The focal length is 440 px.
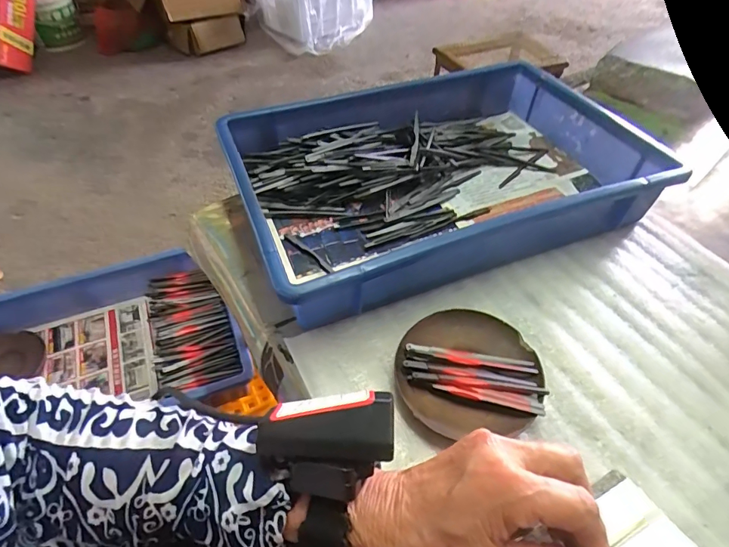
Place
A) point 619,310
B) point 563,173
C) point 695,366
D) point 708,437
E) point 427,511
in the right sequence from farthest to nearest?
point 563,173 > point 619,310 > point 695,366 > point 708,437 > point 427,511

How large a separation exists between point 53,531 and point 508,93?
2.193 feet

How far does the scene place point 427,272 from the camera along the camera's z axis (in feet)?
1.273

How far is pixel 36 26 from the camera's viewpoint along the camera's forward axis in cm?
183.5

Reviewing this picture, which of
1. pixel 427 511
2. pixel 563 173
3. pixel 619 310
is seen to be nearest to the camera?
pixel 427 511

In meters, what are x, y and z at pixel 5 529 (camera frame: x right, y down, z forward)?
(-0.179, 0.128, 0.219)

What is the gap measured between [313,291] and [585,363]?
23.8cm

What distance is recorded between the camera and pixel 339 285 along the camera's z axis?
0.340m

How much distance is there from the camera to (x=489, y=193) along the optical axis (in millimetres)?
519

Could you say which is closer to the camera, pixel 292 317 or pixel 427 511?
pixel 427 511

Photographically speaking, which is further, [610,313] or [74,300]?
[74,300]

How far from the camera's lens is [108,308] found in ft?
2.474

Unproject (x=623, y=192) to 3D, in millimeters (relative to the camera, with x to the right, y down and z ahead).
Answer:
(246, -77, 416)

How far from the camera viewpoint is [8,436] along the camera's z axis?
0.738 ft

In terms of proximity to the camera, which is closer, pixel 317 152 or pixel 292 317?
pixel 292 317

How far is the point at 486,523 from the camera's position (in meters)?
0.202

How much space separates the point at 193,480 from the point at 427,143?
436 millimetres

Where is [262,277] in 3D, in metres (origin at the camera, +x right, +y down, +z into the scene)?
(-0.101, 0.004, 0.433)

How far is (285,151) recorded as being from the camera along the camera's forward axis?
1.692ft

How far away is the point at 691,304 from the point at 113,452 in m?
0.485

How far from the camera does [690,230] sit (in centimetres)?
48.8

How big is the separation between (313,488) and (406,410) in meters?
0.137

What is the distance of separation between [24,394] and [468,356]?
296mm
